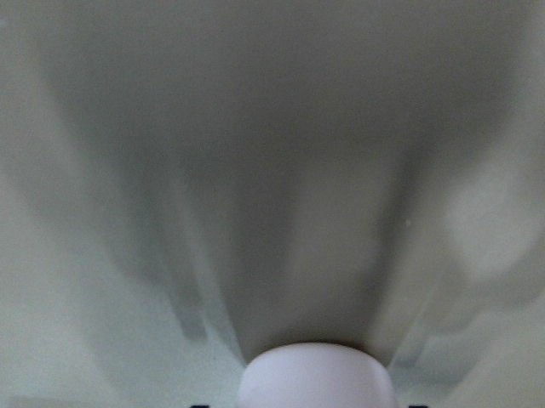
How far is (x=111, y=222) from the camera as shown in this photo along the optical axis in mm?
102

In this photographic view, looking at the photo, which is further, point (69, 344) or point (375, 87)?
point (69, 344)

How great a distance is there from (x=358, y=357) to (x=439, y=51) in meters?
0.11

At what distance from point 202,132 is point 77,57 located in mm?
26

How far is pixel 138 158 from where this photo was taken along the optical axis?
87 mm

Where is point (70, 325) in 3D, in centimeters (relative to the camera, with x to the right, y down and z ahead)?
(-7.3, 4.4, 14.2)

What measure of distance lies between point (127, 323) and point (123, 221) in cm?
5.5

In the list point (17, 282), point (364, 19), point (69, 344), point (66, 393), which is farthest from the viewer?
point (66, 393)

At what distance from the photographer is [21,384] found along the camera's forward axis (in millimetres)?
184

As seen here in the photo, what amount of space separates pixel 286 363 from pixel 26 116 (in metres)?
0.10

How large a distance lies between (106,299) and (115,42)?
0.291 feet

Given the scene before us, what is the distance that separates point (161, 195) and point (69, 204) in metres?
0.02

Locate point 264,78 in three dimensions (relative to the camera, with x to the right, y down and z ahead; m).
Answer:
(-0.002, -0.023, 0.072)

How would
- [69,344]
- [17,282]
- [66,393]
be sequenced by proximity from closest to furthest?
[17,282] → [69,344] → [66,393]

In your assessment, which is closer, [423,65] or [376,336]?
[423,65]

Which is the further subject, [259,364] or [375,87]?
[259,364]

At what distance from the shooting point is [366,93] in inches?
2.88

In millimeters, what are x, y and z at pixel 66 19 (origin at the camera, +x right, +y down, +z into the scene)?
(-35, -31, 67)

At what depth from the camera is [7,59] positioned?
0.237 ft

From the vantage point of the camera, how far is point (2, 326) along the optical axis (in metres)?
0.14

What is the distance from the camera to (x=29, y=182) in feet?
0.31

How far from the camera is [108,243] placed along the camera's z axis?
0.11 metres

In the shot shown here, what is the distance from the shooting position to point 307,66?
0.07 metres
